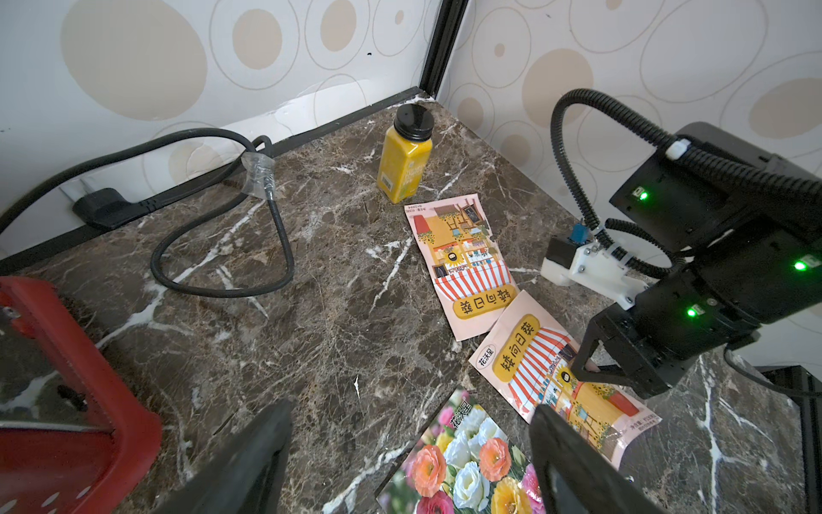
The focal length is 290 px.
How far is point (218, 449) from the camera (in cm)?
22.0
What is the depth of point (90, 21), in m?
0.226
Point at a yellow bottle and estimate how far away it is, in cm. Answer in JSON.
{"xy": [405, 164], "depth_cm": 32.5}
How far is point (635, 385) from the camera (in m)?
0.236
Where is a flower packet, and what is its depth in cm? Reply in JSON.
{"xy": [462, 462], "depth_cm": 25.5}
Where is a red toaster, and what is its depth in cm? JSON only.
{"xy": [67, 401], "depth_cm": 16.5}
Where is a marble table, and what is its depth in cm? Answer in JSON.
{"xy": [333, 333], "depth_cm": 28.3}
